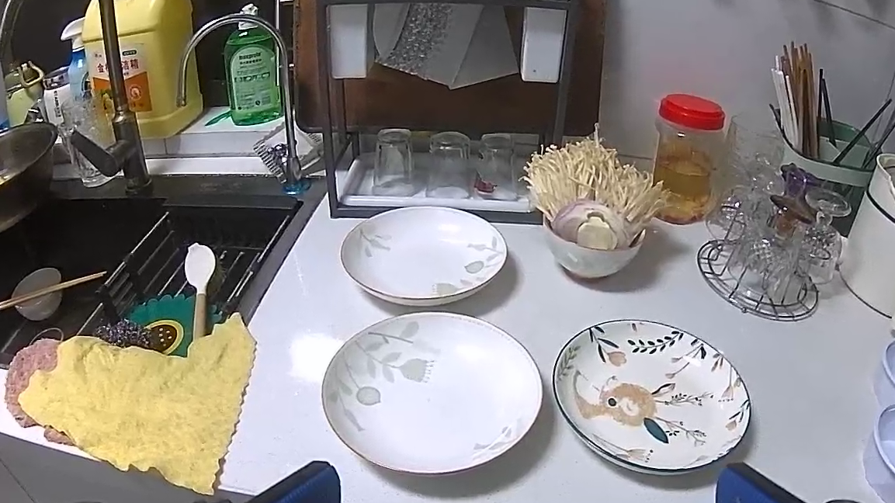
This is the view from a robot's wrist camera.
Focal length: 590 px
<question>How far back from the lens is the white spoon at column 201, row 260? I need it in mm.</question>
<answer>702 millimeters</answer>
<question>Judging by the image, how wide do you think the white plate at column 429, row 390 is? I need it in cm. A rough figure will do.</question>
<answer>19 centimeters</answer>
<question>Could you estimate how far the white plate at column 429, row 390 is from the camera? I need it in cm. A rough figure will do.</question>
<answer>52 centimeters</answer>
